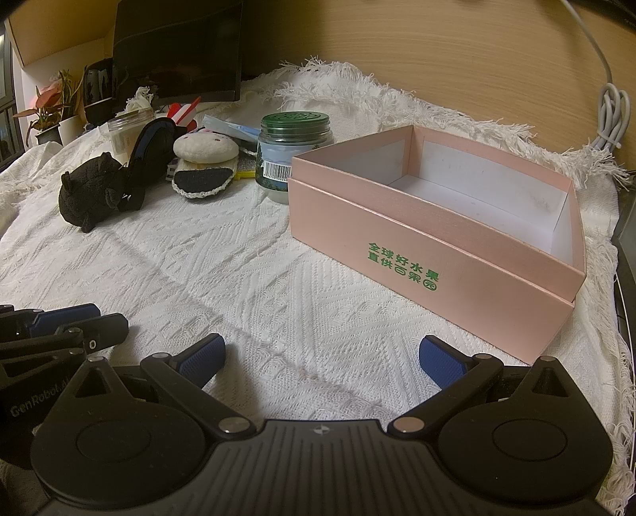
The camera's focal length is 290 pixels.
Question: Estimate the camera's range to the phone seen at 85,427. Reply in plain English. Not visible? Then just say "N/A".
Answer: N/A

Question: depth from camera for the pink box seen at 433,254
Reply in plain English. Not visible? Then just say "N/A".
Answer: The pink box seen at 433,254 lies at roughly 15.3 centimeters from the camera.

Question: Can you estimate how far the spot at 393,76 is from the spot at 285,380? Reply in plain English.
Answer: The distance from the spot at 285,380 to the spot at 393,76 is 41.2 centimeters.

